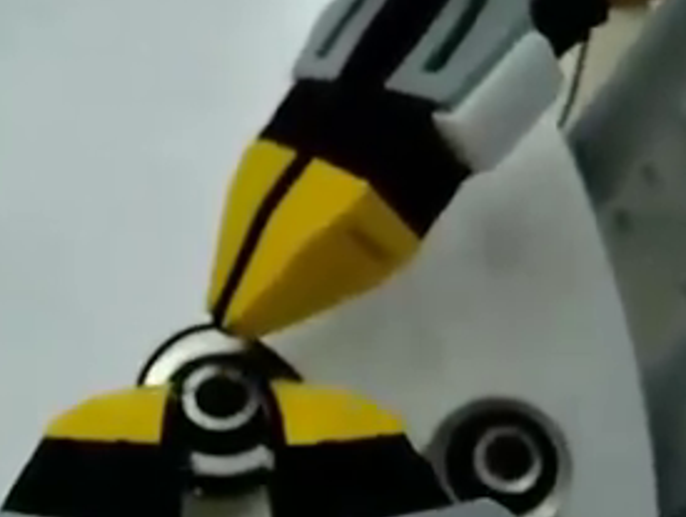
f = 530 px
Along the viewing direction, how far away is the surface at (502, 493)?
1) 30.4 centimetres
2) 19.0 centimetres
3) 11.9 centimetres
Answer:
3) 11.9 centimetres
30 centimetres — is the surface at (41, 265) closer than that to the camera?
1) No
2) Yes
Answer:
2) Yes
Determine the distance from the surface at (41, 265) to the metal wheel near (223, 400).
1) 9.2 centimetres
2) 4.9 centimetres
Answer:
1) 9.2 centimetres
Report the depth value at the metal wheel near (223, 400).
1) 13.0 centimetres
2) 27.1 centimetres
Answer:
1) 13.0 centimetres
